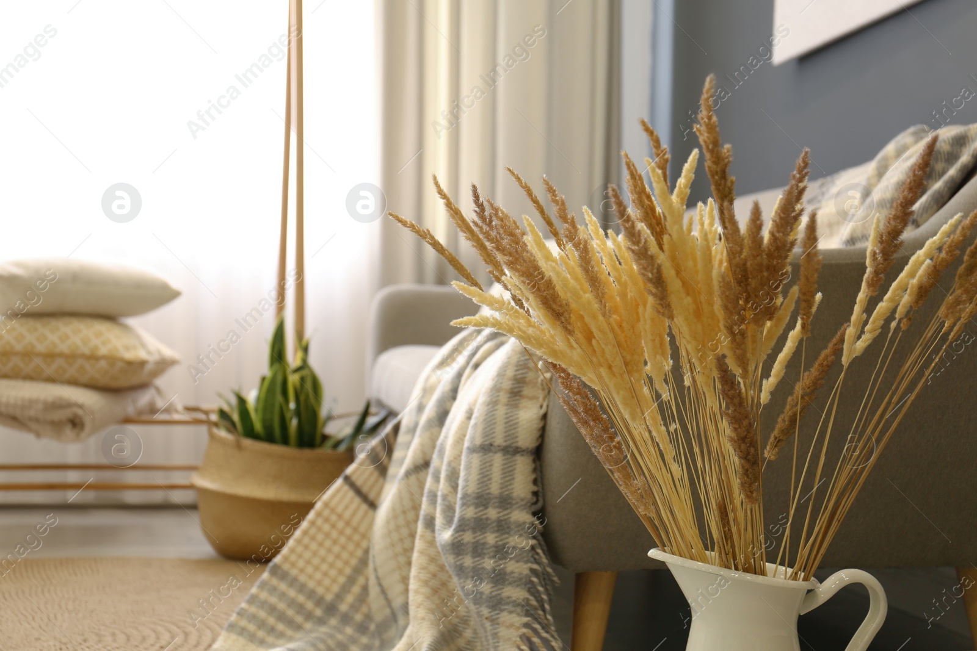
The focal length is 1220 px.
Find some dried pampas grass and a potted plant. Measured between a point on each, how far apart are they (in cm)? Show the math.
Dried pampas grass: at (708, 343), depth ≈ 126.1 cm
Potted plant: at (272, 457), depth ≈ 253.9 cm
Gap across the image ≈ 72.8 cm
Depth gap = 253.9 - 126.1 = 127.8 cm
Straight-line distance = √(gap across the image² + depth gap²) = √(72.8² + 127.8²) = 147.1 cm
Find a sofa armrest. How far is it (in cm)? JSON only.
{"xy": [413, 317], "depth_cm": 324.0}
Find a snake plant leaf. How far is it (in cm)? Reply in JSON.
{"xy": [272, 405], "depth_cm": 261.5}
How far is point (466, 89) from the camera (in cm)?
377.7
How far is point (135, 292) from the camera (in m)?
2.997
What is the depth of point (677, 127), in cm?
375.7
